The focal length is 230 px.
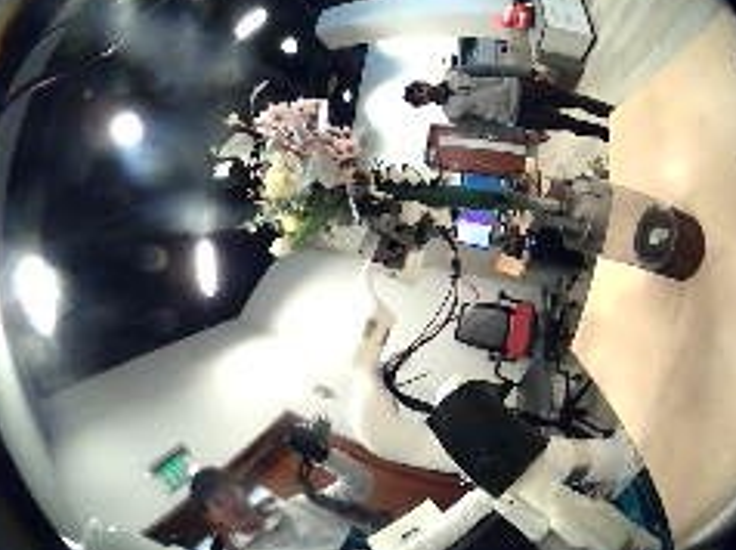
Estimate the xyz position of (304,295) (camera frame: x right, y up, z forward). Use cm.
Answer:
(-70.6, -22.3, 257.3)

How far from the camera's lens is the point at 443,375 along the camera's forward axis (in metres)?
1.833

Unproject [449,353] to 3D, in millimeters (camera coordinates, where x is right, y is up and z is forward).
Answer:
(750, -742, 2030)

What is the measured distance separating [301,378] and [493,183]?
2207 mm

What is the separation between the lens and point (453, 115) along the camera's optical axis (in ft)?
4.345

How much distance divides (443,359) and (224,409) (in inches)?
71.85

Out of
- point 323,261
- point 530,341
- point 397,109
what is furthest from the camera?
point 397,109

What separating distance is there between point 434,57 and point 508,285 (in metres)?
4.309

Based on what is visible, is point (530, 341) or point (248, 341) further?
point (248, 341)

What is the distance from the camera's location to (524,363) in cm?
176.6

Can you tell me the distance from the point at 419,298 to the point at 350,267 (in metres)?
0.891

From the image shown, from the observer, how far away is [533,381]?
1208 millimetres

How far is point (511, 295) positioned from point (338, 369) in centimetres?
197.4

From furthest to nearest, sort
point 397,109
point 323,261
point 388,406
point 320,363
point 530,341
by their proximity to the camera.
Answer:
point 397,109 > point 323,261 > point 320,363 > point 530,341 > point 388,406

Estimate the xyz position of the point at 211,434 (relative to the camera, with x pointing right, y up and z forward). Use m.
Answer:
(-1.052, -1.035, 1.188)

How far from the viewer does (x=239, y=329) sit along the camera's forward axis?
2326 mm

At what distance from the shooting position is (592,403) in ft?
3.303

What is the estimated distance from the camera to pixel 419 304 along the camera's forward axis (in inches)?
90.08

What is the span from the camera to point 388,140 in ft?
13.149

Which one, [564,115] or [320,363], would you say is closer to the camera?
[564,115]

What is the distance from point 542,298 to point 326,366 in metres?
2.352

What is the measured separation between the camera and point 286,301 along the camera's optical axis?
255.8 centimetres
